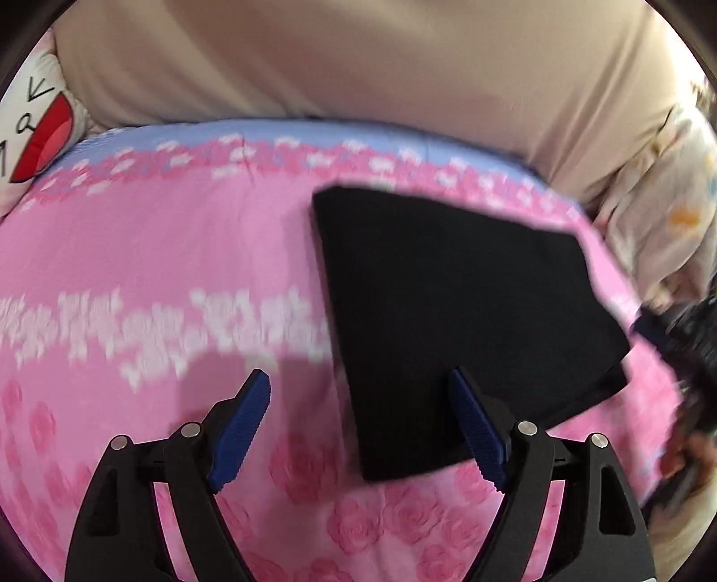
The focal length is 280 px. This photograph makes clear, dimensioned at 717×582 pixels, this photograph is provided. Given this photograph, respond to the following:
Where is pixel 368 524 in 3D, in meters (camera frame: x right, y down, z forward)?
(0.004, 0.121, 0.115)

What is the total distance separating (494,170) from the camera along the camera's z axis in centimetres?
45.9

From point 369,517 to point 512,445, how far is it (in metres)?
0.097

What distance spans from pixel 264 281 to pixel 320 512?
6.26 inches

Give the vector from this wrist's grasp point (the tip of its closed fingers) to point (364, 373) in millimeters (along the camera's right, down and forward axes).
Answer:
(2, 4, 16)

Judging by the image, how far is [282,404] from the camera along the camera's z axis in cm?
14.8

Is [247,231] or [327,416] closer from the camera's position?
[327,416]

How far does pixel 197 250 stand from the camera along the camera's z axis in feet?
0.658

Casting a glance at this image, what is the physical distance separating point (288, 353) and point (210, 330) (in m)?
0.055

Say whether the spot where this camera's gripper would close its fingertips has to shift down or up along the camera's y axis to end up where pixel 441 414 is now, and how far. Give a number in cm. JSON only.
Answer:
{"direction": "down", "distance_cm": 2.4}

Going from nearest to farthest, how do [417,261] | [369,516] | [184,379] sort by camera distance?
[369,516] → [184,379] → [417,261]

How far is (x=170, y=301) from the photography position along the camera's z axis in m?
0.168

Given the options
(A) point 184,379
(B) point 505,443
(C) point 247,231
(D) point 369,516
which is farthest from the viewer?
(C) point 247,231

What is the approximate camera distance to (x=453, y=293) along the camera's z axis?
17.8 cm

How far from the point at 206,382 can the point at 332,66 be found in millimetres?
414

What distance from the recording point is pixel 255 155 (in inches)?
12.35

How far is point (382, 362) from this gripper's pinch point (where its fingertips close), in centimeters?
2.0

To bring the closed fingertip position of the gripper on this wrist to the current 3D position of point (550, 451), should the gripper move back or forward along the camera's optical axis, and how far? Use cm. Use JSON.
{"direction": "back", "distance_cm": 7.2}

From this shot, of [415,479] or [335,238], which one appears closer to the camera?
[415,479]

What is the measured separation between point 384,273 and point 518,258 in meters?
0.128

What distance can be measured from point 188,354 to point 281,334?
0.065 m

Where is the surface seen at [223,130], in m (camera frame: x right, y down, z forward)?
(-0.222, -0.278, 0.350)

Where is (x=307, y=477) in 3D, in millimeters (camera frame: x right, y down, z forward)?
(-29, 94, 126)

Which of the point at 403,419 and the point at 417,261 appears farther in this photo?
the point at 417,261

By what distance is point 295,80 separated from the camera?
0.317m

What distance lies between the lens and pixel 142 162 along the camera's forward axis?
0.882ft

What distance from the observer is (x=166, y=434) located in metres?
0.117
